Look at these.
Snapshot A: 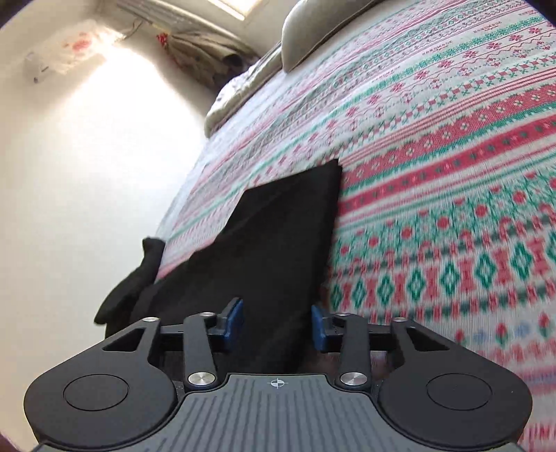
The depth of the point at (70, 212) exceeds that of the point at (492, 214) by one hundred eight centimetres.
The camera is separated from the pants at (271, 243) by eighteen centimetres.
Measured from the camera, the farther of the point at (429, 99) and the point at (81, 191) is the point at (81, 191).
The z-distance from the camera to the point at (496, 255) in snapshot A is eight centimetres.
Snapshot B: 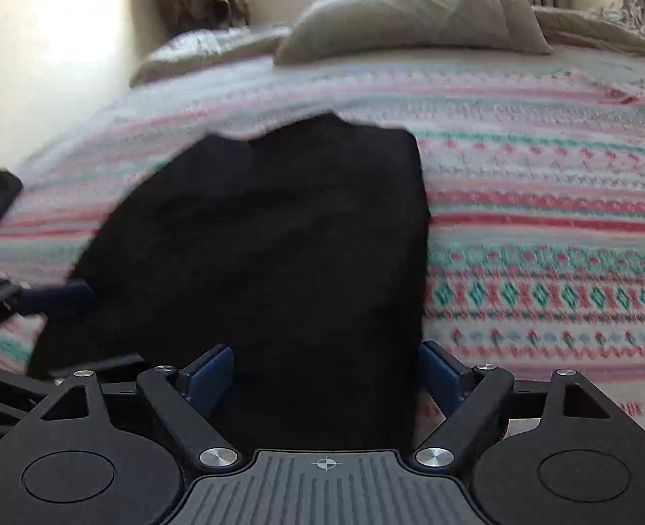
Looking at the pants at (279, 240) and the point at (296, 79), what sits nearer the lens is the pants at (279, 240).
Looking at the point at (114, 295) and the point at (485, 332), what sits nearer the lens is the point at (485, 332).
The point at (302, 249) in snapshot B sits twenty centimetres from the camera.
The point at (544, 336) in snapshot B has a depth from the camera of fifteen centimetres.
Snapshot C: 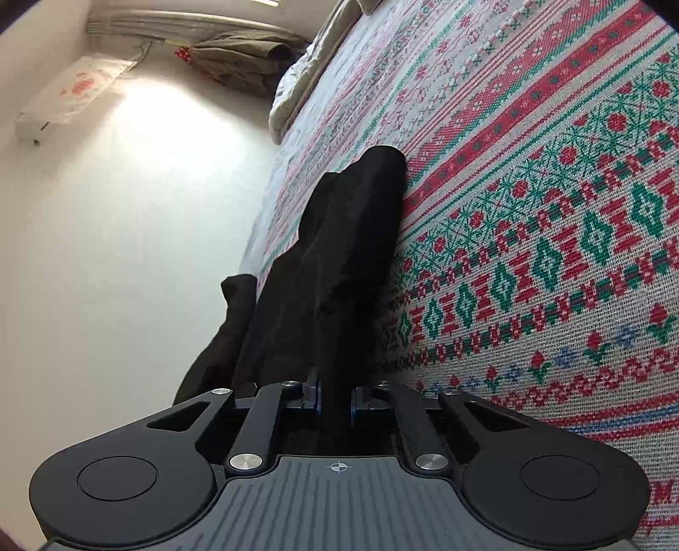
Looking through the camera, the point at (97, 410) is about ninety-eight centimetres away.
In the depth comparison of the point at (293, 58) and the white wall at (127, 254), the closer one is the white wall at (127, 254).
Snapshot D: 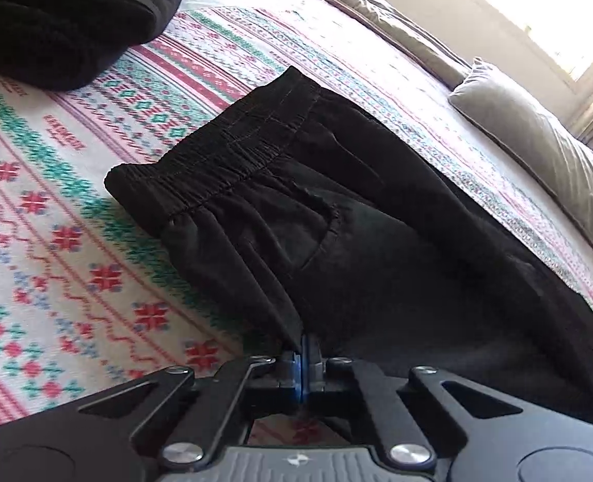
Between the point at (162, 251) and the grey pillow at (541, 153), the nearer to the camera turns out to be the point at (162, 251).
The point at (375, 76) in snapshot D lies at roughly fifty-seven centimetres from the camera.
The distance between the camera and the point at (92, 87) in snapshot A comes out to one hundred thirty-eight centimetres.
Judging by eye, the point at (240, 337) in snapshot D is eighteen centimetres from the camera.
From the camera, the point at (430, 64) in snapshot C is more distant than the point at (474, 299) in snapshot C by eight centimetres.
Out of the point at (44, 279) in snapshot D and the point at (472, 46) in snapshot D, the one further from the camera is the point at (472, 46) in snapshot D.
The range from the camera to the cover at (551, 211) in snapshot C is eight centimetres.
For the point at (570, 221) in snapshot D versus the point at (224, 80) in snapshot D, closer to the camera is the point at (224, 80) in snapshot D.
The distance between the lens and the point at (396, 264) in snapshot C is fourteen centimetres.
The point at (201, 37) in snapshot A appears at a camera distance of one hundred seventy centimetres.
